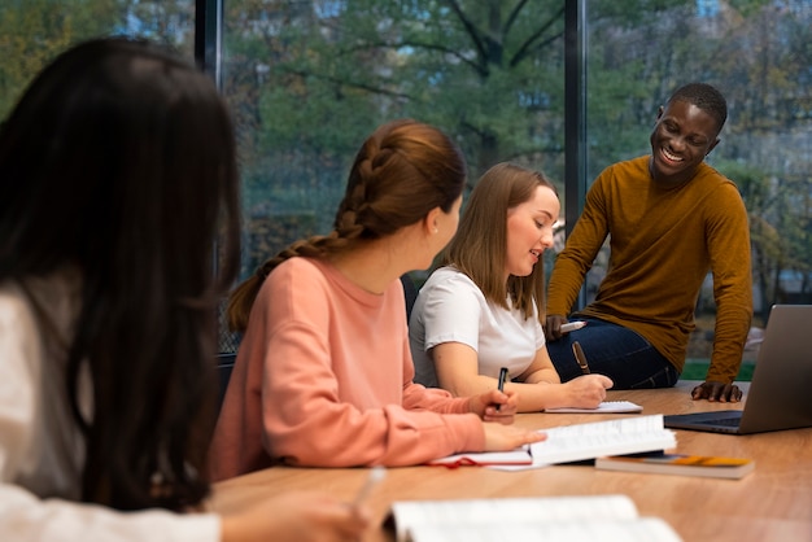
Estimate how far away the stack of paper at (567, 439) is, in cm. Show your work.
Edge pixels: (430, 462), (670, 431)
Physical span across the view ≈ 37.9 cm
Span in pixels = √((670 − 430)² + (462 − 431)²) = 242 px
Focal length ≈ 1130 px
Depth = focal length × physical span / span in pixels = 1130 × 37.9 / 242 = 177.0 cm
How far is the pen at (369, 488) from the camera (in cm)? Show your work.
Edge pixels: (381, 466), (357, 506)
Physical span across the view ≈ 4.1 cm
Span in pixels = √((381 − 357)² + (506 − 466)²) = 47 px
Depth = focal length × physical span / span in pixels = 1130 × 4.1 / 47 = 98.6 cm
